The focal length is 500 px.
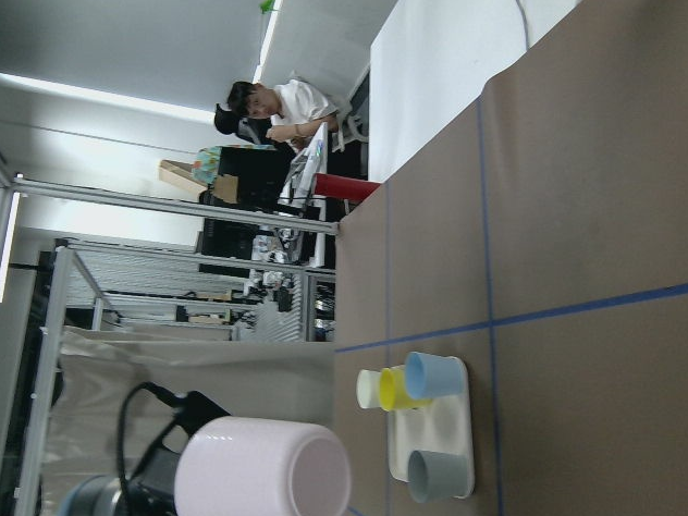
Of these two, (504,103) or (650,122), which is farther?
(504,103)

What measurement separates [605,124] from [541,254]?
0.599 ft

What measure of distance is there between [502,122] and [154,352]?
156.1 centimetres

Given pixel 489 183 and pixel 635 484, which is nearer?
pixel 635 484

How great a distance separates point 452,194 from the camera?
93.6 cm

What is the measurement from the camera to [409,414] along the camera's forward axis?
1.006 metres

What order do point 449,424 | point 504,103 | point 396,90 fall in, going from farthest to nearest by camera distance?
point 396,90 > point 449,424 > point 504,103

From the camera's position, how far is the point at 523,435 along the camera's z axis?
685 mm

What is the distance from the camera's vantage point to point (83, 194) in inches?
54.46

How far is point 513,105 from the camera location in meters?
0.781

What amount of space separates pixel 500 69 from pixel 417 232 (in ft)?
1.205

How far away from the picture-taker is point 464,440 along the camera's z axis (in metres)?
0.811

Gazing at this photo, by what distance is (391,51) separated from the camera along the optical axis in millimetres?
1598

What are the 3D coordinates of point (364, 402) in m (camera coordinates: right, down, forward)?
(0.041, 0.292, 1.018)

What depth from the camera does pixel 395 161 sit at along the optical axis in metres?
1.465

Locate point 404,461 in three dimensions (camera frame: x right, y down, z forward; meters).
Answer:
(0.121, 0.405, 1.004)

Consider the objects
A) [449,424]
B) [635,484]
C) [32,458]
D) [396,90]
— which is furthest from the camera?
[32,458]

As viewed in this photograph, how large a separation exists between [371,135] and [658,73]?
1.186 m

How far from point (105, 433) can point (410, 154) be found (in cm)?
144.4

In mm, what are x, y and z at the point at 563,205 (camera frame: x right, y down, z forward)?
(286, -69, 656)

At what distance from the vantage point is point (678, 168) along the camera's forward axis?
505 mm

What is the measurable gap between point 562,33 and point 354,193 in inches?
32.99

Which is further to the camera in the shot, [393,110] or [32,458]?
[32,458]
